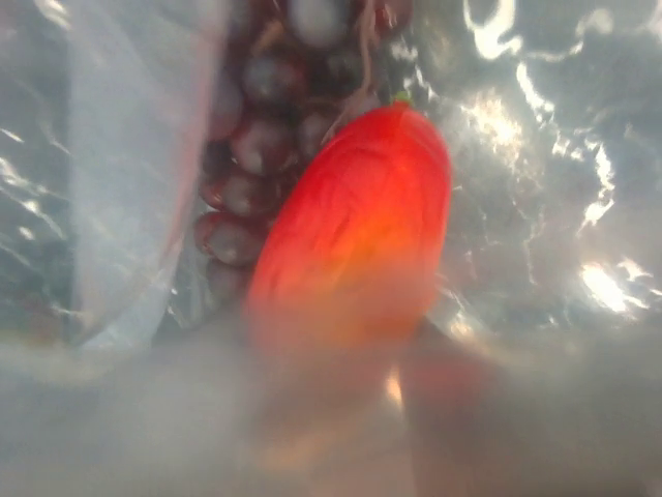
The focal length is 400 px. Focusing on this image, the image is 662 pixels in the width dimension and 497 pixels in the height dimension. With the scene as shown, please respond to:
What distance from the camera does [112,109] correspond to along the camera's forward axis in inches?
7.43

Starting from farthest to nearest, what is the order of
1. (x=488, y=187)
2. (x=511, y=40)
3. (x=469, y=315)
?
1. (x=469, y=315)
2. (x=488, y=187)
3. (x=511, y=40)

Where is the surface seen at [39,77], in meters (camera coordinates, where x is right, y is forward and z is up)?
(-0.136, 0.185, 0.081)

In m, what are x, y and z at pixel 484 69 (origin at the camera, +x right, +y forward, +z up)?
(0.063, 0.167, 0.076)

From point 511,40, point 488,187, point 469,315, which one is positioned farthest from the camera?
point 469,315

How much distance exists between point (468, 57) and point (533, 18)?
0.087 feet

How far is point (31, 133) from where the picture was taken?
200mm

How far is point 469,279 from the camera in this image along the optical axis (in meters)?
0.223

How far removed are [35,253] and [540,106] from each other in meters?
0.285

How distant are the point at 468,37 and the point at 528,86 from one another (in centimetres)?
3.3

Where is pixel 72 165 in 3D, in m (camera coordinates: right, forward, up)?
(-0.135, 0.207, 0.045)

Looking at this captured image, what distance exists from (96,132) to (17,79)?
39mm

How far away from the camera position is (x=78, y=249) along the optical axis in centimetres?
23.7

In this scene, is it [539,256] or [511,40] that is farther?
[539,256]

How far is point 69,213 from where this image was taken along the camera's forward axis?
0.735 feet

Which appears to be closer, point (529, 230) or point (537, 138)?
point (537, 138)

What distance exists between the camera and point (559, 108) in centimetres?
17.2

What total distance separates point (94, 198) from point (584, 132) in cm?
24.5

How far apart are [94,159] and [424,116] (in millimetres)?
165

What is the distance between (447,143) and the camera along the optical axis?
0.184 meters

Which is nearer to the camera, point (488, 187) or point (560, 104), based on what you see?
point (560, 104)

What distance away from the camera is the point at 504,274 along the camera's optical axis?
0.720 ft

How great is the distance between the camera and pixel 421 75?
170mm
